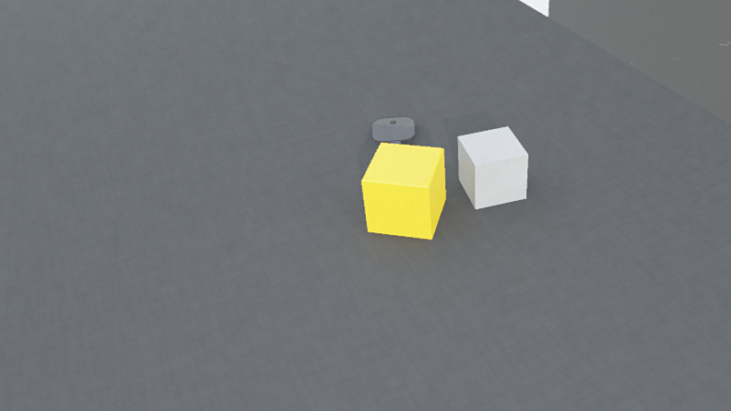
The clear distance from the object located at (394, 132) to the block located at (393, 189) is 0.013 meters.
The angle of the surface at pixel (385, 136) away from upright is 88 degrees.
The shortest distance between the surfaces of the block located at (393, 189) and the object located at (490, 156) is 0.011 meters.
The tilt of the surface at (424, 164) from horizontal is 0 degrees.
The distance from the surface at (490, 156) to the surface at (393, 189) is 0.052 meters.
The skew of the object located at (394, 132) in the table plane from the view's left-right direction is 89 degrees.
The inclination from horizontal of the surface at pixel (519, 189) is 90 degrees.
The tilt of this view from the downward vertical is 52 degrees.
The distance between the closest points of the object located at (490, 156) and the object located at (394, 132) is 0.030 meters.
